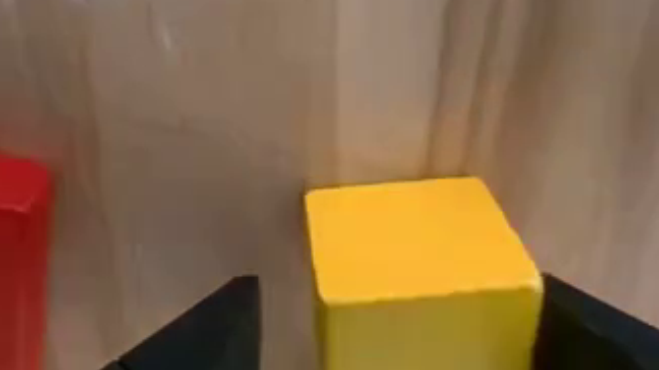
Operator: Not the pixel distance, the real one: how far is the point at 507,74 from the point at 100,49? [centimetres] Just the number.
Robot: 6.1
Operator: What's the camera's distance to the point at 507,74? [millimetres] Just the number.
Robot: 102
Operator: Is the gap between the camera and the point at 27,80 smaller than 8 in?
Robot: Yes
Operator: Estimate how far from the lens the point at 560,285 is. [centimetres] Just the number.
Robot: 9.9
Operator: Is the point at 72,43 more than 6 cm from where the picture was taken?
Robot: Yes
